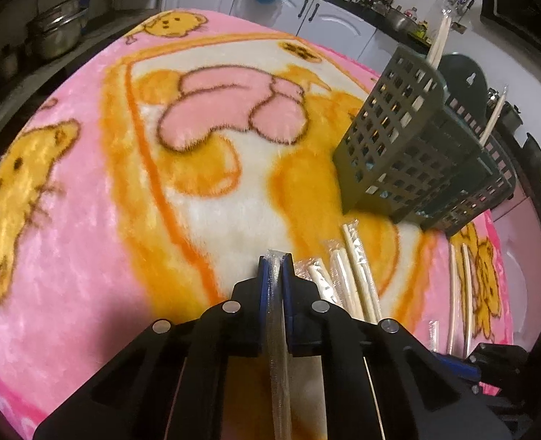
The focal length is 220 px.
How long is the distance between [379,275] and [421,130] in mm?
106

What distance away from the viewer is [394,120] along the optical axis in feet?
0.387

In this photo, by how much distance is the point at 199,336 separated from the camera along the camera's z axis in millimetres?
64

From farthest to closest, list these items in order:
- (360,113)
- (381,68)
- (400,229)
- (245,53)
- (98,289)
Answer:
1. (381,68)
2. (245,53)
3. (400,229)
4. (360,113)
5. (98,289)

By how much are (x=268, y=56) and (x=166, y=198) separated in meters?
0.282

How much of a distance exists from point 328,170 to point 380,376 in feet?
0.529

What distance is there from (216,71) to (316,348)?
26.9 centimetres

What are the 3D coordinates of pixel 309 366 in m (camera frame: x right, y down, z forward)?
(0.022, 0.083, 0.106)

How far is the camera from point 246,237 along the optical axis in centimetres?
13.2

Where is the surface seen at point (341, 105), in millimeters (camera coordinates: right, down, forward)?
(93, -149, 257)

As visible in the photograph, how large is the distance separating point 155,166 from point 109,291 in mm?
85

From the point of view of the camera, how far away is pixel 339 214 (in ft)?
0.539

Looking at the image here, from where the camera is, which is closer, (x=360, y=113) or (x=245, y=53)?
(x=360, y=113)

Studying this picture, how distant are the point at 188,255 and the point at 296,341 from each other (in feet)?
0.248

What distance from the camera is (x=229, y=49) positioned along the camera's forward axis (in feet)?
0.824

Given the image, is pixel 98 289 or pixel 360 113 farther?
pixel 360 113

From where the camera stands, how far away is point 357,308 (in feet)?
0.420

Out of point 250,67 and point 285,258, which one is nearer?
point 285,258

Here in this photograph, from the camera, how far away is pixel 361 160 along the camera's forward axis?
15.2cm

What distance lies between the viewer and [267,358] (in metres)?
0.102

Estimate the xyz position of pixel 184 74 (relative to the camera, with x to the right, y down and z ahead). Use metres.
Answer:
(-0.094, -0.155, 0.191)

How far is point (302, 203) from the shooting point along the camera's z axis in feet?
0.515

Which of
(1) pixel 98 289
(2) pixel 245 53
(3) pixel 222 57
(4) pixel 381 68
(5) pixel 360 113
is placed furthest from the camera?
(4) pixel 381 68
